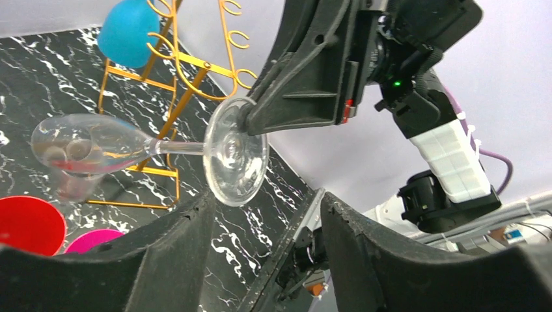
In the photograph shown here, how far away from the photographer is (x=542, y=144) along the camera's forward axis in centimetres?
63.1

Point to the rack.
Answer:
(176,65)

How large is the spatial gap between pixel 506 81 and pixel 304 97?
0.63 meters

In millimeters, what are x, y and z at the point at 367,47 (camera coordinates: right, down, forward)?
(72, -84, 210)

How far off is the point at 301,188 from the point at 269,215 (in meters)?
0.18

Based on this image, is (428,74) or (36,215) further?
(36,215)

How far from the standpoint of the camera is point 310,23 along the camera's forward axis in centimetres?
20.7

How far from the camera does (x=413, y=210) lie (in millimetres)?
476

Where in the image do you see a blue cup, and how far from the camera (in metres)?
(126, 29), 0.432 metres

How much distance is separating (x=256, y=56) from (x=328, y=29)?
67.4 cm

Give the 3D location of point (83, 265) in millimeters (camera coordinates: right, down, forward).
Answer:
(-30, 17, 44)

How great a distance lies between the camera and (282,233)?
0.75 m

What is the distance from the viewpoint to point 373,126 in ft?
2.54

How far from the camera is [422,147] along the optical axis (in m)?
0.36

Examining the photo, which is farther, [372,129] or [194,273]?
[372,129]

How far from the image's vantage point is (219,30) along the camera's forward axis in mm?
842

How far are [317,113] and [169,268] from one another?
17.6 centimetres

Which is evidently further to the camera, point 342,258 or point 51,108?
point 51,108

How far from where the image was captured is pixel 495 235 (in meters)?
0.66
